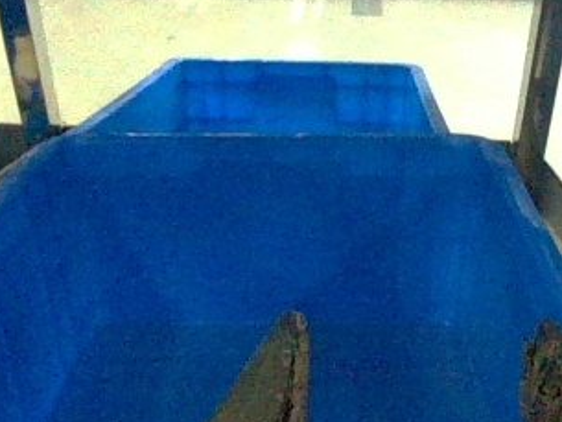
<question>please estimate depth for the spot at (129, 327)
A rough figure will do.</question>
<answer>60 centimetres</answer>
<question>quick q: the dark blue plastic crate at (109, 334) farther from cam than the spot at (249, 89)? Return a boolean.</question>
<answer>False</answer>
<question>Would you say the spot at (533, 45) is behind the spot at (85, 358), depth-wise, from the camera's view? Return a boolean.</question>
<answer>True</answer>
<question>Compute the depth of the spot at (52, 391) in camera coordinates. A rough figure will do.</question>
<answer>52 centimetres</answer>
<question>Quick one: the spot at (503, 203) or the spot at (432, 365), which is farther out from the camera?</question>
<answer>The spot at (432, 365)</answer>
